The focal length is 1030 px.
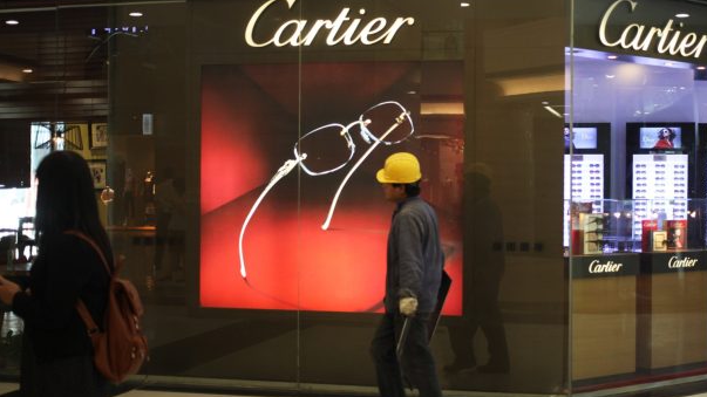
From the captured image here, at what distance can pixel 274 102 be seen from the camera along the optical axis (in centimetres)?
748

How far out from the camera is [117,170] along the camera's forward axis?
25.6 ft

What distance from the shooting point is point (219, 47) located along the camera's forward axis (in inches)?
299

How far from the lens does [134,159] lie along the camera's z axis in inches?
304

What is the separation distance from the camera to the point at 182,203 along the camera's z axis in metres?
7.66

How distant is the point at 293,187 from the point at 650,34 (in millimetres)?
2795

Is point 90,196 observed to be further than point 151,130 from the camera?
No

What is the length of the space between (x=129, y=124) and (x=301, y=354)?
2149 millimetres

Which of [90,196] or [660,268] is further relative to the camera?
[660,268]

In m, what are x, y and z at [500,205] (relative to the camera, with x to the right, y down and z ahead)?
(1.00, 0.05, 7.05)

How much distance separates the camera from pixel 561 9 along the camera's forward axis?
6.93 meters

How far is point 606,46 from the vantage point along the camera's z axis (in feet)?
23.4

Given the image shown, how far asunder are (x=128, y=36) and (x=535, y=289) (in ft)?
11.6

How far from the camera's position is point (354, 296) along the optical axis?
7377 millimetres

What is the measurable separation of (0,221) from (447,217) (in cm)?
357

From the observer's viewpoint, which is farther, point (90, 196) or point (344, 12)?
point (344, 12)

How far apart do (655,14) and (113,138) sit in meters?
4.10

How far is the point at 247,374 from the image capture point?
7482 millimetres

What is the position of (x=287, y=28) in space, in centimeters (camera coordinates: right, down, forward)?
(-47, -122, 742)

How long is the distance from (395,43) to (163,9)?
1.77 meters

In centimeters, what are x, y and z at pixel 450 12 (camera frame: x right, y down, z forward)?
(67, -128, 712)
